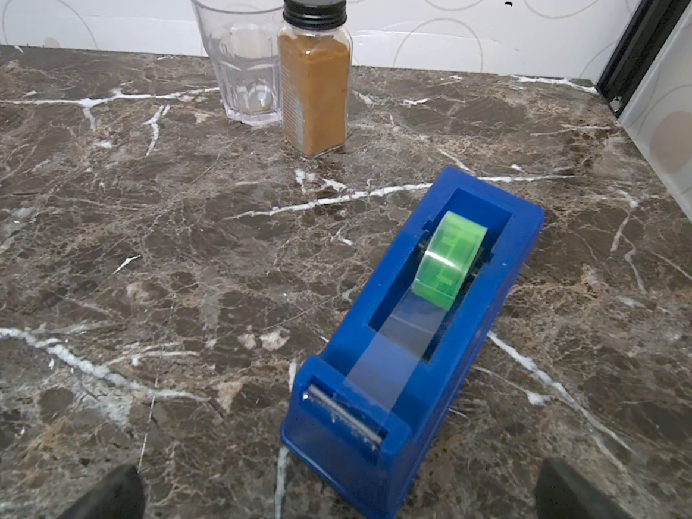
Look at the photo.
what in-plane offset gets the end effector aligned with the green roll at pixel (450,260) in the wrist cam view
Answer in a sentence.
Answer:
To center the green roll at pixel (450,260) on the tool axis, the gripper moves 4.7 cm to the right and 0.9 cm up.
How far must you still advance to be level with the black lid at pixel (316,6)? Answer in a sentence.
Answer:
The forward distance from the fingertips along the gripper's axis to the black lid at pixel (316,6) is 22.8 cm.
How much approach distance remains between the fingertips and the green roll at pixel (450,260)? Answer in a sentence.
Answer:
In the pointing direction, the distance still to close between the jaws and the green roll at pixel (450,260) is 9.2 cm.
Looking down from my wrist, is the black lid at pixel (316,6) off to my left? (Y/N)
Answer:
Y.
